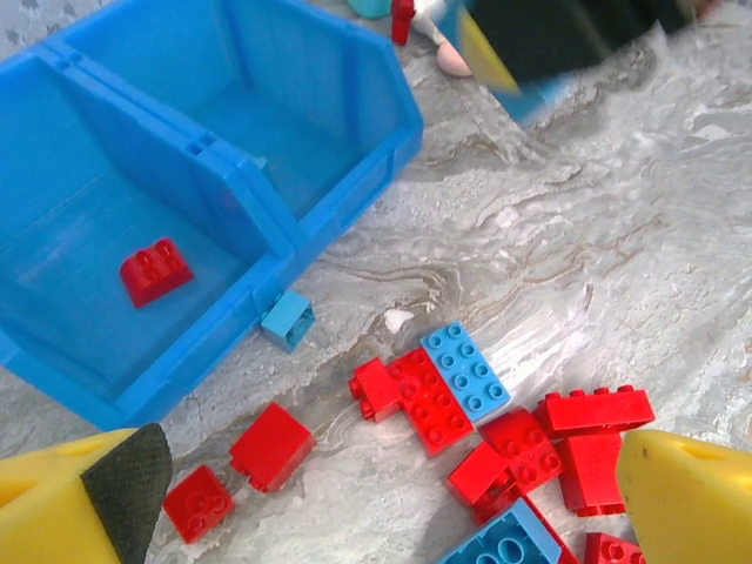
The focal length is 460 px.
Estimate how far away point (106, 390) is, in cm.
30.6
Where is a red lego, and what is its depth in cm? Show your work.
Pixel: (267, 452)
Opposite edges: (249, 475), (296, 421)
Apparent size = √((296 − 249)² + (475 − 421)²) = 72 px
Real size ≈ 3.9 cm
Distance from the camera = focal length × real size / apparent size = 460 × 3.9 / 72 = 24.9 cm
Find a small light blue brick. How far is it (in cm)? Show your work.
Pixel: (478, 390)
Opposite edges: (439, 330), (492, 410)
Apparent size = √((492 − 439)² + (410 − 330)²) = 96 px
Real size ≈ 6.3 cm
Distance from the camera = focal length × real size / apparent size = 460 × 6.3 / 96 = 30.2 cm
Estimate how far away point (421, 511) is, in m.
0.281
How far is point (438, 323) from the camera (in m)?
0.343
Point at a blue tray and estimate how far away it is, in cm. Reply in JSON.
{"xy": [230, 128], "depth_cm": 43.9}
